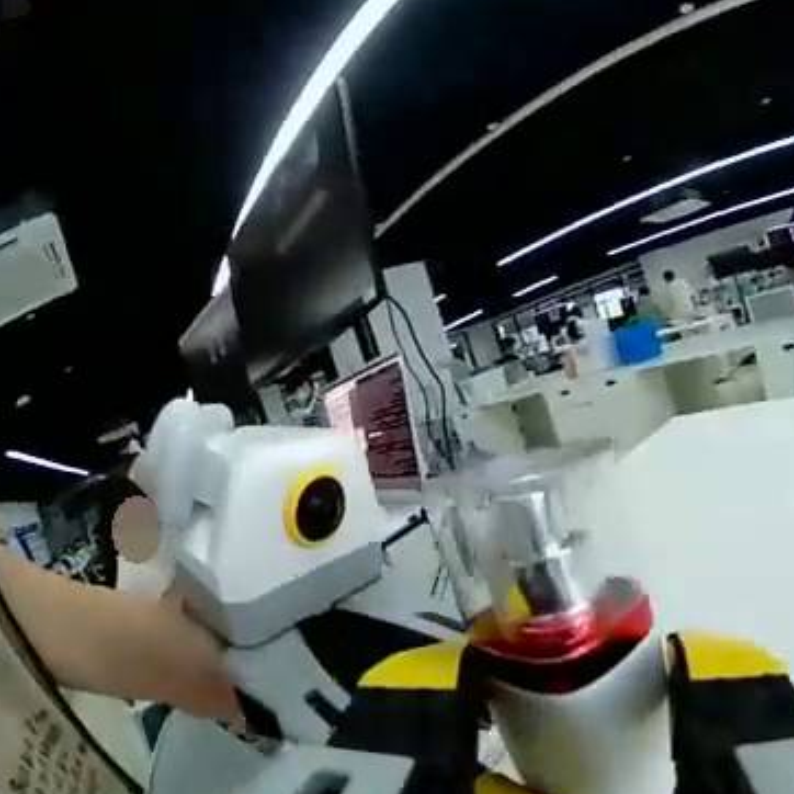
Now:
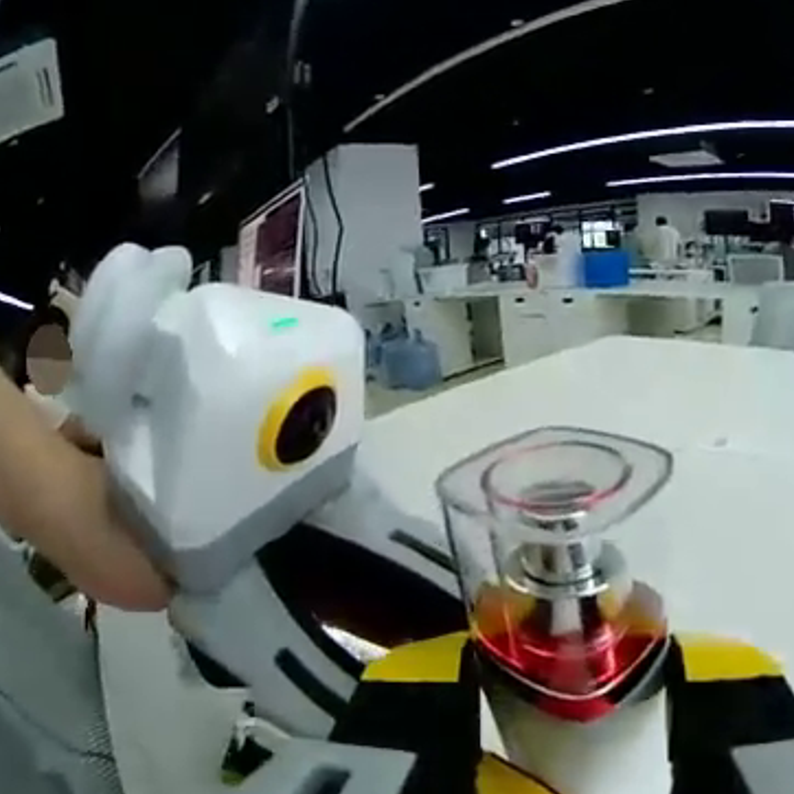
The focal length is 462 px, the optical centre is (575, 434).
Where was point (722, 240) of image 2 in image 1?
[732, 279]
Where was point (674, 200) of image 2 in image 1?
[675, 252]
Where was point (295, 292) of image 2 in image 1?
[417, 453]
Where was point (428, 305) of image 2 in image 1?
[476, 416]
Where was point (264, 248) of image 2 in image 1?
[361, 416]
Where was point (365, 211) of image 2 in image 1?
[391, 335]
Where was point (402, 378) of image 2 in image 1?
hidden
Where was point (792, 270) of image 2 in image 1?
out of view
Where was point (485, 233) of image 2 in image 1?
[503, 329]
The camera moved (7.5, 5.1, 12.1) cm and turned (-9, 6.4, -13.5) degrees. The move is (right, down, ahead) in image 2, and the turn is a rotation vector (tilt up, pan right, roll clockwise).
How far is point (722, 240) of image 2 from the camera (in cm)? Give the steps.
Same point in image 1: (732, 279)
Lens distortion: too large to triangulate
Depth by eye ≈ 450.2 cm
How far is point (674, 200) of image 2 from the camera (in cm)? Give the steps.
Same point in image 1: (675, 252)
Lens distortion: too large to triangulate
Depth by eye ≈ 503.5 cm
